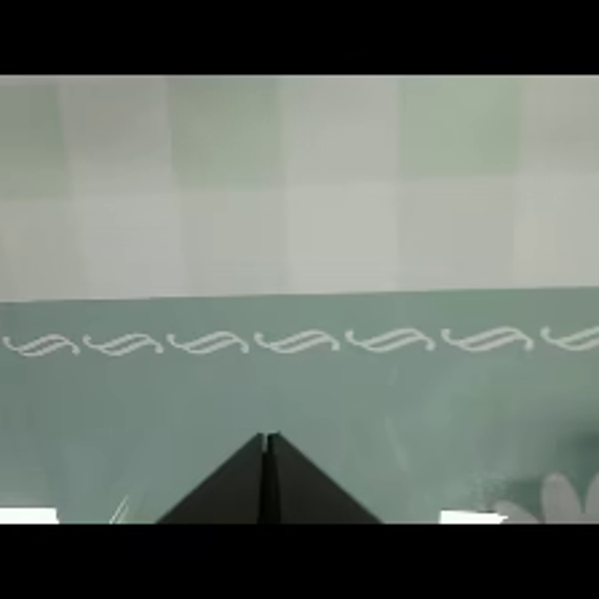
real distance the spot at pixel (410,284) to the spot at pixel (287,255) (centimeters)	5
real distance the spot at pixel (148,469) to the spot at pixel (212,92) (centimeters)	17
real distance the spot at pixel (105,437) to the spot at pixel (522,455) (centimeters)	18
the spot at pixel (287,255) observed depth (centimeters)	25
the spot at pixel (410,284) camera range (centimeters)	24
